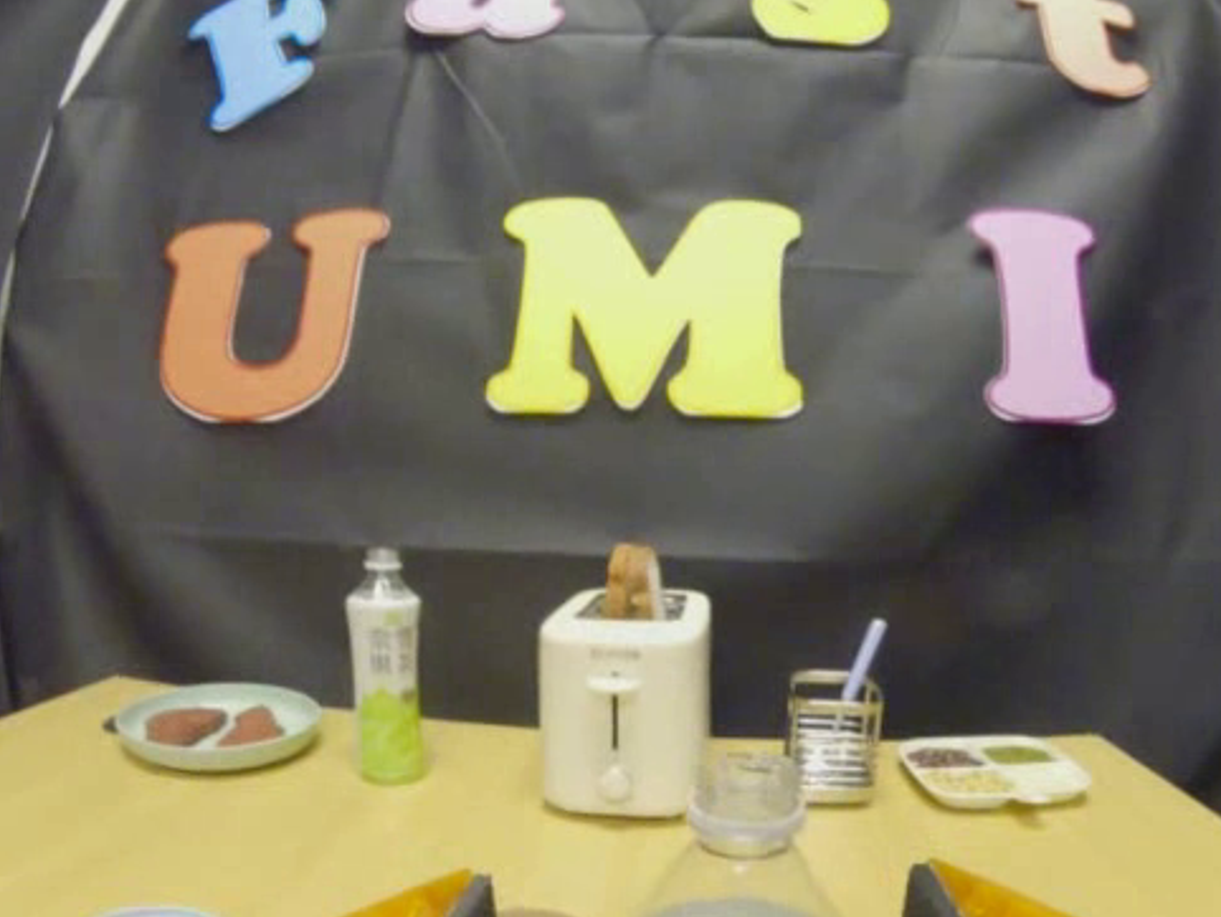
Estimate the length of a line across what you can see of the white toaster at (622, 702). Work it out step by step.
Actual size ≈ 12.4 cm
Edges: (540, 702), (708, 702)
Apparent size = 708 - 540 = 168 px
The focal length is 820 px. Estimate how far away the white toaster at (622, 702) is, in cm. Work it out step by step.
Distance = focal length · actual size / apparent size = 820 · 12.4 / 168 = 60.5 cm
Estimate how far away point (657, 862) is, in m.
0.520
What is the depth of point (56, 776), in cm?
49.0
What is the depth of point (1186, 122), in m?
0.843
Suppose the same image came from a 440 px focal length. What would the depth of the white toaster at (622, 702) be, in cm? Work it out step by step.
Distance = focal length · actual size / apparent size = 440 · 12.4 / 168 = 32.5 cm
